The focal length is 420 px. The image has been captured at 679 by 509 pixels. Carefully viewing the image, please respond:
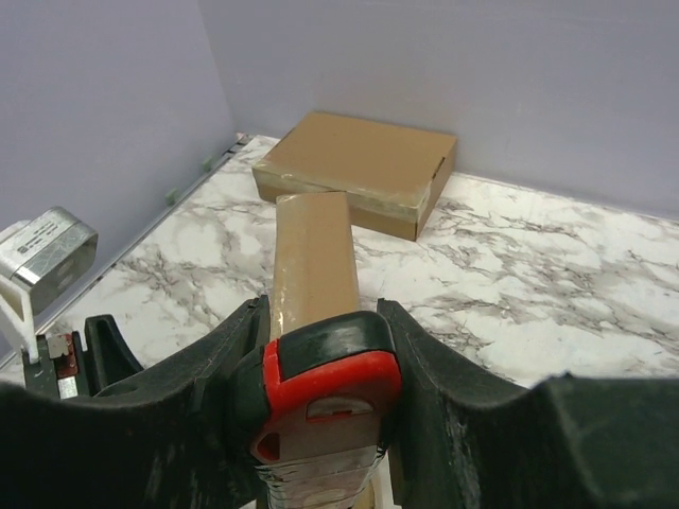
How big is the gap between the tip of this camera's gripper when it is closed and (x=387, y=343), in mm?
61

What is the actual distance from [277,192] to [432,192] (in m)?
0.232

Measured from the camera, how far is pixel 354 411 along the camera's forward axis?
0.095 meters

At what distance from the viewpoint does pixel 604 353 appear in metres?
0.443

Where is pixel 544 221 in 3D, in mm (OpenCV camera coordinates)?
(286, -52, 586)

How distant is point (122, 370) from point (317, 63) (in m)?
0.608

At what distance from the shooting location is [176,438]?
0.067m

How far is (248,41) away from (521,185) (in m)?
0.504

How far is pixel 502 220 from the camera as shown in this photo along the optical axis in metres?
0.594

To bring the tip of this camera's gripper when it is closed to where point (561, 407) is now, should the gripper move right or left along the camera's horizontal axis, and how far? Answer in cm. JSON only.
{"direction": "right", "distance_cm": 2.4}

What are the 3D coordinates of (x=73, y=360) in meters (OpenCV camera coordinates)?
(-0.119, 0.045, 0.182)

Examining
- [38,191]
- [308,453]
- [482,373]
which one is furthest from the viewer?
[38,191]

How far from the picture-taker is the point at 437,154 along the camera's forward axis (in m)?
0.609

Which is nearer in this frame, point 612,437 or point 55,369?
point 612,437

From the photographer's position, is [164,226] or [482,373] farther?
[164,226]

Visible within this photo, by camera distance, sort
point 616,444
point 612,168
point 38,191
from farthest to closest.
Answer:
point 612,168 → point 38,191 → point 616,444

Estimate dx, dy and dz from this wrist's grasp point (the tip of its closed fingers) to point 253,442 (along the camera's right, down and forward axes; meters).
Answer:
(-0.014, 0.022, -0.056)

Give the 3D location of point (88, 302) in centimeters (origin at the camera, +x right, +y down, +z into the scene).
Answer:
(-34.2, 6.1, 55.5)

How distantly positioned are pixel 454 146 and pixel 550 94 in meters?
0.146

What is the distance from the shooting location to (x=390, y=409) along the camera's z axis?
0.325 feet

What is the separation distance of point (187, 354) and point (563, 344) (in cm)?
46.1

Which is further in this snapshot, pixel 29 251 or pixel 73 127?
pixel 73 127

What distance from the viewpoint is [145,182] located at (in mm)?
678

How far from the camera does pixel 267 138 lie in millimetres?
802

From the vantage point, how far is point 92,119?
57.1cm

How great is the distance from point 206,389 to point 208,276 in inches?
20.12

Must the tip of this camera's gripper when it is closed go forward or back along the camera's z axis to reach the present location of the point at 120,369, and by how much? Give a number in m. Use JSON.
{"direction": "forward", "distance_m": 0.031}
